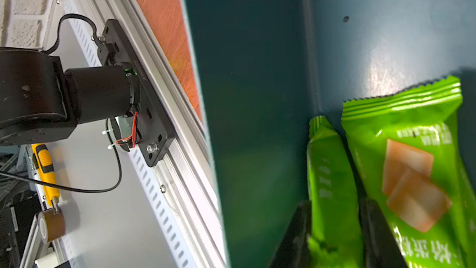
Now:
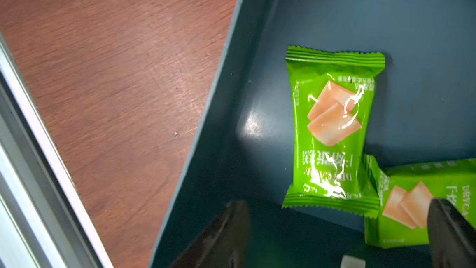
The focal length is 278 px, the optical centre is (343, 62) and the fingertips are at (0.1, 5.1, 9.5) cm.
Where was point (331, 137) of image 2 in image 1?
[420, 218]
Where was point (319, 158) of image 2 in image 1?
[416, 249]
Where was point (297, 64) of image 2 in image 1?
[352, 124]
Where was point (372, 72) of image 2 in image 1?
[441, 113]
